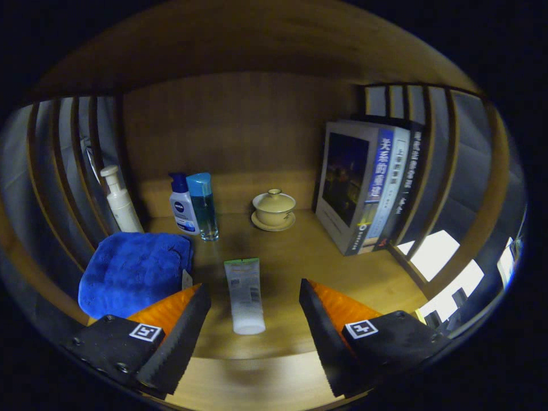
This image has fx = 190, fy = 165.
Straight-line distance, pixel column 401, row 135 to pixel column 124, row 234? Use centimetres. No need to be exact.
About 47 cm
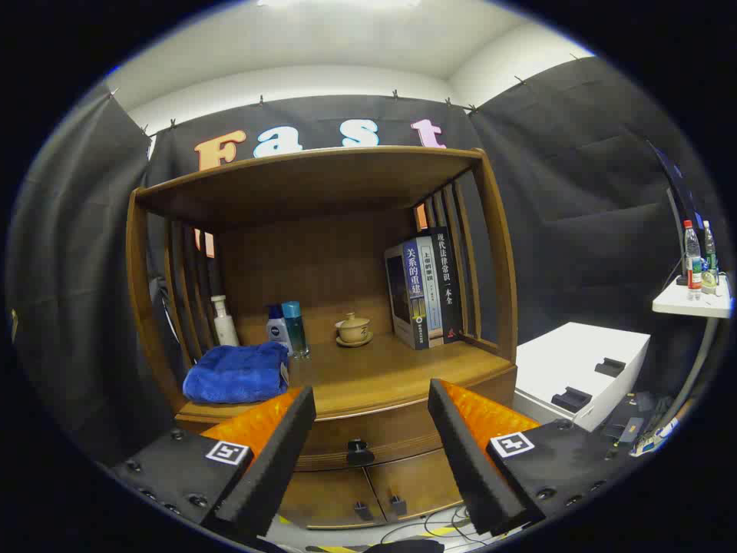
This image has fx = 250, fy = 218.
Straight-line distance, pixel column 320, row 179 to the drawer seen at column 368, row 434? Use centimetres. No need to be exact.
About 47 cm
